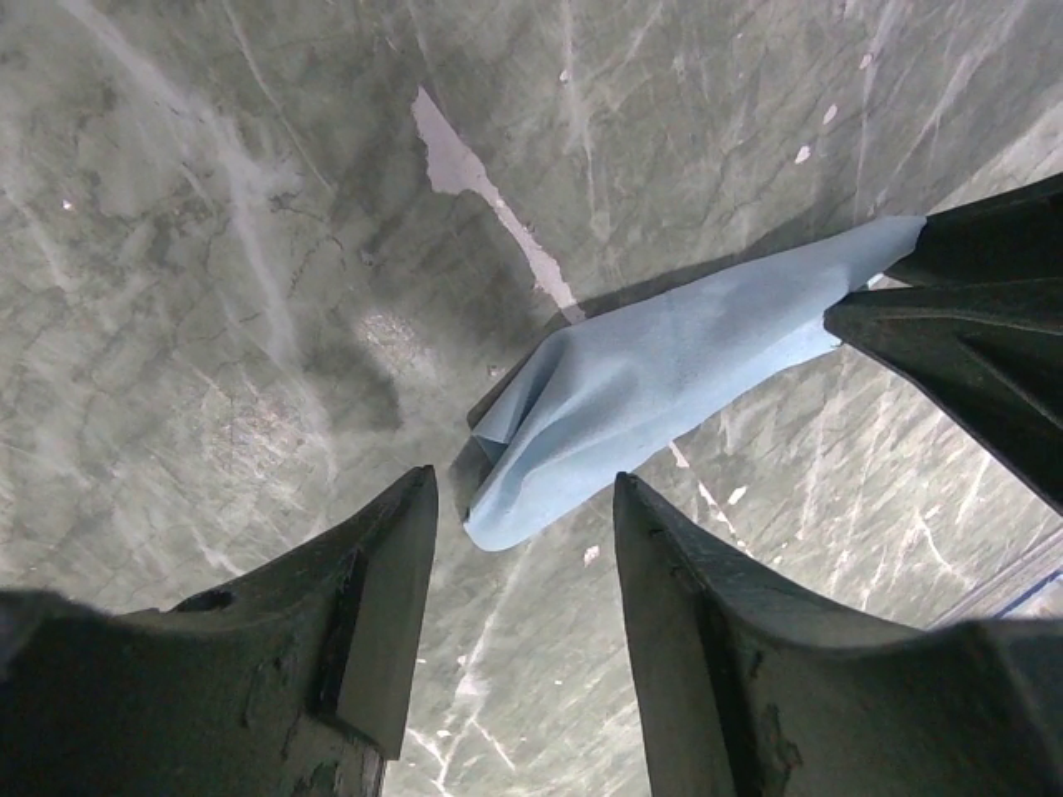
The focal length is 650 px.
Query: How far does the light-blue soft cloth at <625, 381> lie from the point of view of this shot?
Result: Approx. 16.2 centimetres
Query: What's the overall length of the light-blue soft cloth at <625, 381>?
Result: Approx. 12.7 centimetres
